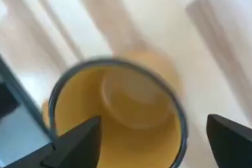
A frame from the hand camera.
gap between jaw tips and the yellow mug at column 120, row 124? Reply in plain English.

Straight-line range from the fingertips to the yellow mug at column 120, row 124: 15cm.

